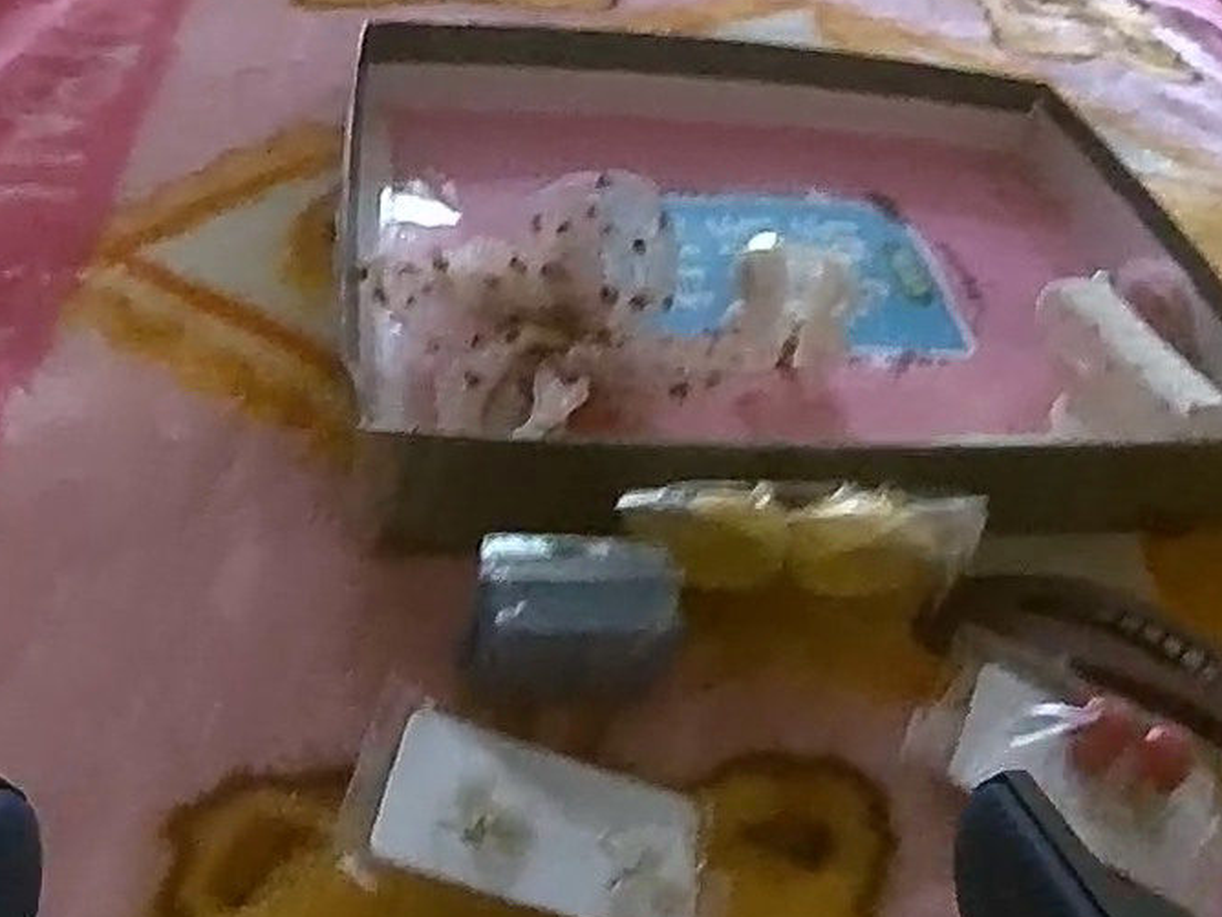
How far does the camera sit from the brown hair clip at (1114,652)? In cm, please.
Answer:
25 centimeters
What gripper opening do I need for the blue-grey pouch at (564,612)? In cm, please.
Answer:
4 centimeters
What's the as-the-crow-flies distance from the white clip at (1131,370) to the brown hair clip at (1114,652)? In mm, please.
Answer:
98 millimeters
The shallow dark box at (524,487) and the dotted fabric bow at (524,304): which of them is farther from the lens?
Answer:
the dotted fabric bow
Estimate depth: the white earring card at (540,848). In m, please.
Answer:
0.21 meters
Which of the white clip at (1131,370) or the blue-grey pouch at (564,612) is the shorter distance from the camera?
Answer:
the blue-grey pouch
